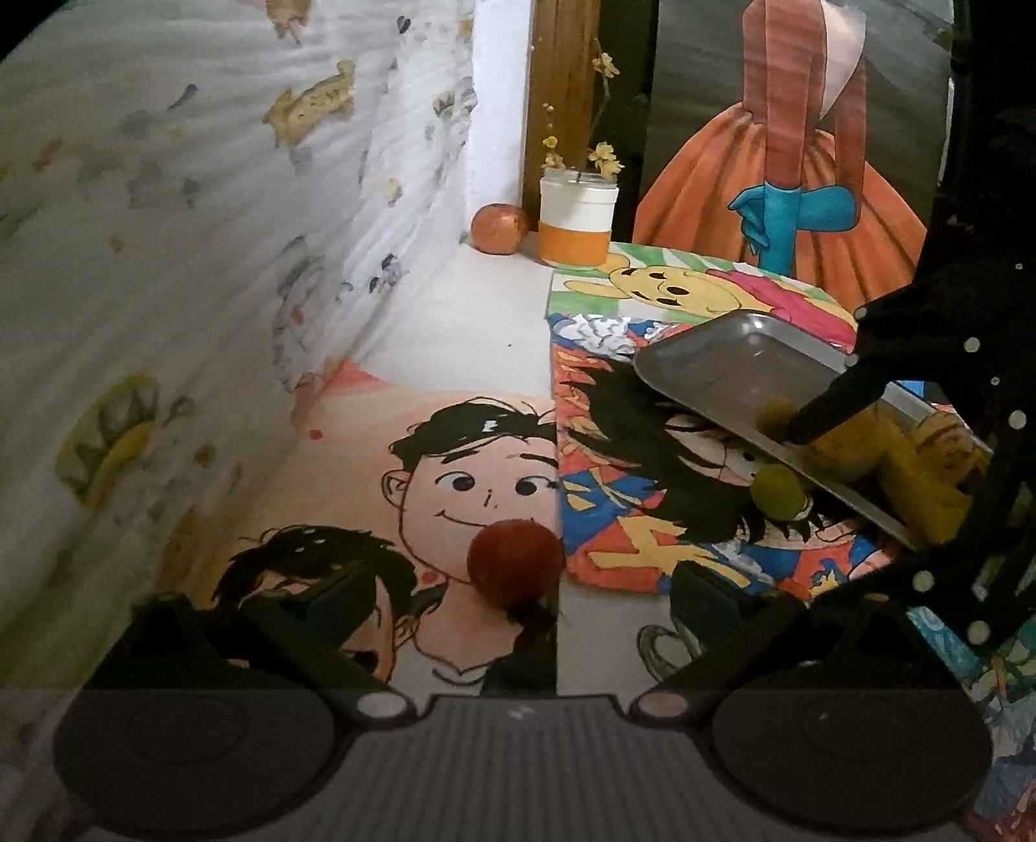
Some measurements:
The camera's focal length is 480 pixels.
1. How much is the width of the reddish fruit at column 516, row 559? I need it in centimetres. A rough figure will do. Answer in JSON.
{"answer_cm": 3}
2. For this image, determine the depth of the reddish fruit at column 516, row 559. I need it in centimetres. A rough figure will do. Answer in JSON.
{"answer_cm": 15}
